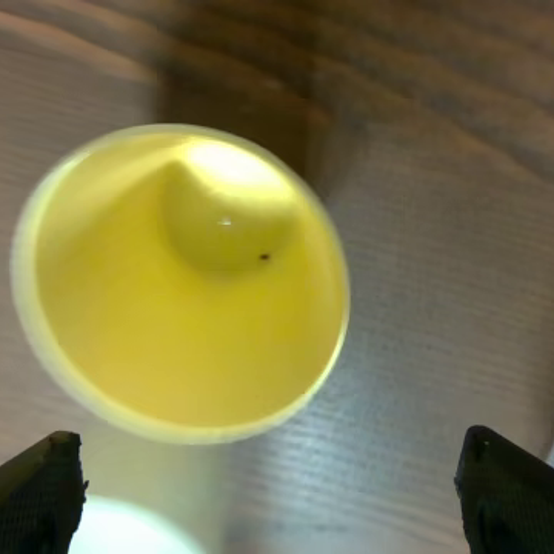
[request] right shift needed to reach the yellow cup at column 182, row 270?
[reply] No.
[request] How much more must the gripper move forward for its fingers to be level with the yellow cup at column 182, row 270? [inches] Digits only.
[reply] 4.2
